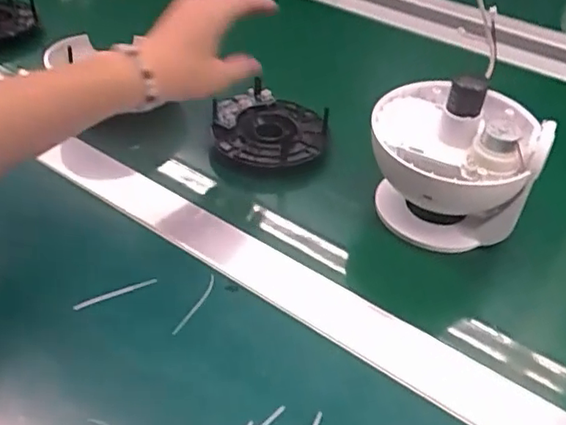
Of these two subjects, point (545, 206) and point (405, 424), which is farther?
point (545, 206)

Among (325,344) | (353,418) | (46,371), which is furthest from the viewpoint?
(46,371)

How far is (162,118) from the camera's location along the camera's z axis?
0.500m

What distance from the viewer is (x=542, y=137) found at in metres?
0.379

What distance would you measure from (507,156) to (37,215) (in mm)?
325

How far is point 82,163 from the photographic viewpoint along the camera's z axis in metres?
0.465

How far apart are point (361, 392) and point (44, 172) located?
0.291 meters

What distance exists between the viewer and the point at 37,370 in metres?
0.404

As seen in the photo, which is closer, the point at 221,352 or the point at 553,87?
the point at 221,352

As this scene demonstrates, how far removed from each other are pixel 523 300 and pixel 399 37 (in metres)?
0.400

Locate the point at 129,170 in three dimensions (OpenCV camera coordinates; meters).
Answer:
(-0.122, -0.033, 0.462)

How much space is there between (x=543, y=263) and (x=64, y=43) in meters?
0.647

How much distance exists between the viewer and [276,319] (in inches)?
14.16

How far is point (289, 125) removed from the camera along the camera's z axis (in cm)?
49.8

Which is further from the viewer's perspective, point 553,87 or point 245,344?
point 553,87

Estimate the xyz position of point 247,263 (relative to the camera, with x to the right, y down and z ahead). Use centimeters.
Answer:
(-2.5, 3.6, 41.5)

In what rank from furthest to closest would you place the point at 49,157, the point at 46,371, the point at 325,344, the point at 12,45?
1. the point at 12,45
2. the point at 49,157
3. the point at 46,371
4. the point at 325,344

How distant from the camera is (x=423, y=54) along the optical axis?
793 millimetres

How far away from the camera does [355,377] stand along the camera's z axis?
0.330m

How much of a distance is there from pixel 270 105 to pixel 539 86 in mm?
357

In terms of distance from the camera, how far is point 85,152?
47.8cm

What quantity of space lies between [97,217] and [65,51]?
190 millimetres

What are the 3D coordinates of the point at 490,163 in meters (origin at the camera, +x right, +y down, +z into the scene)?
(0.135, -0.032, 0.376)
